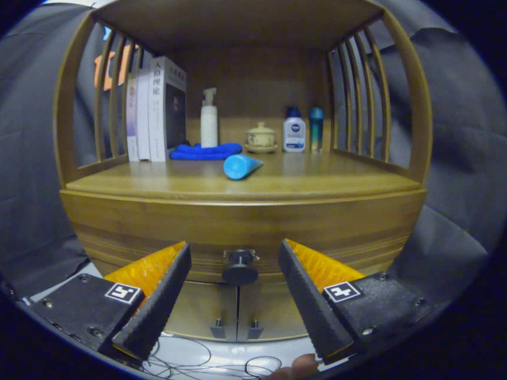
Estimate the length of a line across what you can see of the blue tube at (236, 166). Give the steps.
Real span ≈ 3.7 cm
Opposite edges: (226, 174), (250, 157)
Span in the image = √((250 - 226)² + (174 - 157)²) = 29 px
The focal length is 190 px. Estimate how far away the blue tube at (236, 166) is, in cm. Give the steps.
Depth = focal length × real span / span in the image = 190 × 3.7 / 29 = 24.2 cm
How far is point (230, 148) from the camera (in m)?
0.426
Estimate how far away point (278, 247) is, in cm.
18.9
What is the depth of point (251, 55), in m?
0.452
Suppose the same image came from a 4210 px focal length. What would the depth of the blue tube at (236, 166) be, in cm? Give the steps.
Depth = focal length × real span / span in the image = 4210 × 3.7 / 29 = 537.1 cm
